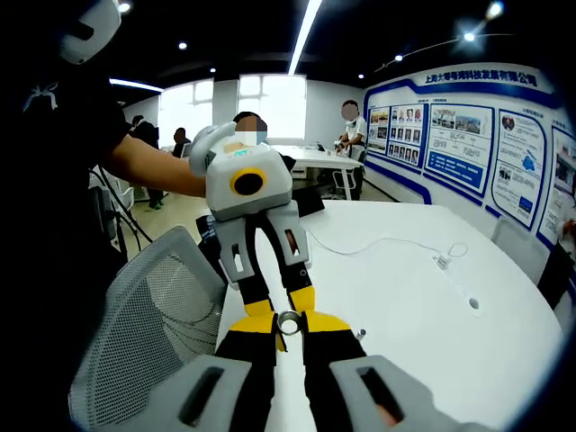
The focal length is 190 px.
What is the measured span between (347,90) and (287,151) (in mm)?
2847

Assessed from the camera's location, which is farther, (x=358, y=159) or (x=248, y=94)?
(x=248, y=94)

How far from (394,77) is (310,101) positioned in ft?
7.00

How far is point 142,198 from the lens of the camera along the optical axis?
296.6 cm

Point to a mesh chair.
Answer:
[162,306]

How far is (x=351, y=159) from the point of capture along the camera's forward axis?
8.088ft

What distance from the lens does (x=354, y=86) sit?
12.256ft

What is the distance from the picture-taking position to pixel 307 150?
10.364 ft

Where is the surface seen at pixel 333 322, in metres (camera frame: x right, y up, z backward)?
(0.021, -0.051, -0.086)

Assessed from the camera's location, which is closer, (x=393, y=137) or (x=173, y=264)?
(x=173, y=264)

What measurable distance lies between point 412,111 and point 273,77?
3.27m

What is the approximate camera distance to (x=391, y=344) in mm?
251

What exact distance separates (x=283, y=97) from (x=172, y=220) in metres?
3.71

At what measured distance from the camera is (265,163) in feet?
0.44

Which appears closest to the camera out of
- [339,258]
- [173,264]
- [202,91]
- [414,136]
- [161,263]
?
[161,263]

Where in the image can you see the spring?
(288,322)

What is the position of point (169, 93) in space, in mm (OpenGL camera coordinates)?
(-3295, 3514, -3431)

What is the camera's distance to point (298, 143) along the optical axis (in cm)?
443.9

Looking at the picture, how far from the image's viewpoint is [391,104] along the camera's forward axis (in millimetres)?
2839
